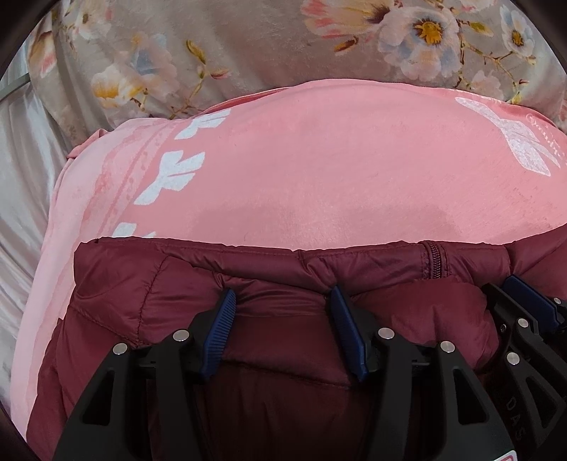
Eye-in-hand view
So how much further back is pixel (304, 68) than pixel (251, 339), then in cm? No need to be exact. Write numbers in words.

Twenty-four centimetres

Pixel (314, 194): more than 26 centimetres from the lens or not? (Y/N)

N

Pixel (176, 322) is how far from the camera in cm? No need to be exact. Write numbers in words.

Ten centimetres

Depth of pixel (256, 180) from the viewer in cm? No need to be exact. Write numbers in words.

Twenty-three centimetres

How far into the scene is pixel (292, 96), counting from the camera in cm? No need to be exact. Write numbers in words.

Thirty-three centimetres

I'd like the distance from the camera to pixel (285, 140). Answer in cm. No need to be exact. Write numbers in words.

Twenty-seven centimetres

